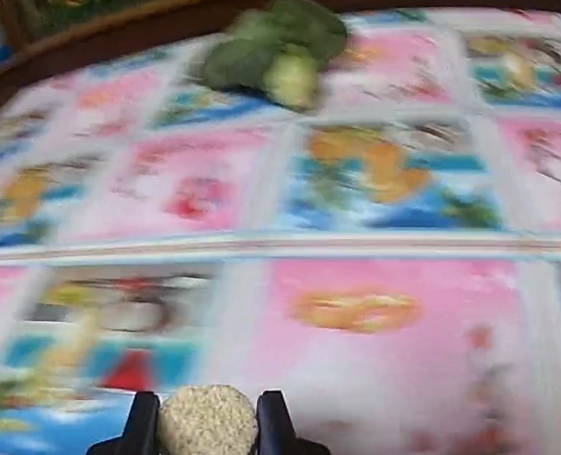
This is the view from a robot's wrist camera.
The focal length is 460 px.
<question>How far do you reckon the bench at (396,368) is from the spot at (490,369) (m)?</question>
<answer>~0.040 m</answer>
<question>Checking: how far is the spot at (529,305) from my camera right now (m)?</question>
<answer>~0.182 m</answer>
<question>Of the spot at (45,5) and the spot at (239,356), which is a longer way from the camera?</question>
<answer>the spot at (45,5)</answer>
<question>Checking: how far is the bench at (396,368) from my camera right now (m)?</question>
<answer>~0.172 m</answer>
